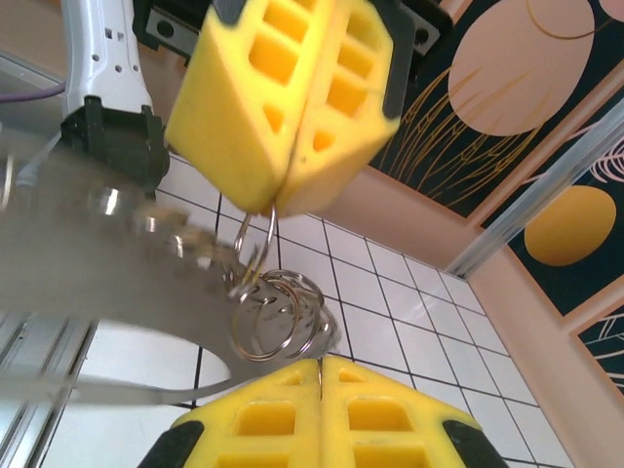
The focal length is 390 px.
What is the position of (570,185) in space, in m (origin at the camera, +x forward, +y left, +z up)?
(0.796, -0.541, 0.109)

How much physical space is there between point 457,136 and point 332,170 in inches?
29.10

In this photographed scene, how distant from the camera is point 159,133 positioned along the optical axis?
0.363 meters

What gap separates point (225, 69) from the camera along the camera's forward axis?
76 mm

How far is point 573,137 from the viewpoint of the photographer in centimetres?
76.9

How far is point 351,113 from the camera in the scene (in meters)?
0.096

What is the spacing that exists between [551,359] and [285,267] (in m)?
0.538

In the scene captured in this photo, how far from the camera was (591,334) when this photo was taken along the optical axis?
26.30 inches

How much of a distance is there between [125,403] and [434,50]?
1.094 ft

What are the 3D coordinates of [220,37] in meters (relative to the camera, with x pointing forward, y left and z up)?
(0.077, 0.018, 0.040)

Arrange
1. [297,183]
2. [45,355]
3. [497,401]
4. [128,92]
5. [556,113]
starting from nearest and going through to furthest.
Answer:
[297,183], [45,355], [128,92], [497,401], [556,113]

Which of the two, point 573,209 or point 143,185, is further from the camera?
point 573,209

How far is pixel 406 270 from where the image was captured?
0.768 metres

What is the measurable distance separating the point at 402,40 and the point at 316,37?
30 millimetres

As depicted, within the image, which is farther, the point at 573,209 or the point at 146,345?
the point at 573,209

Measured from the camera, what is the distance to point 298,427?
6.2cm

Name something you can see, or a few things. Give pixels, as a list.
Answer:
- keyring (275, 314)

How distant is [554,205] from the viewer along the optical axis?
2.671 feet
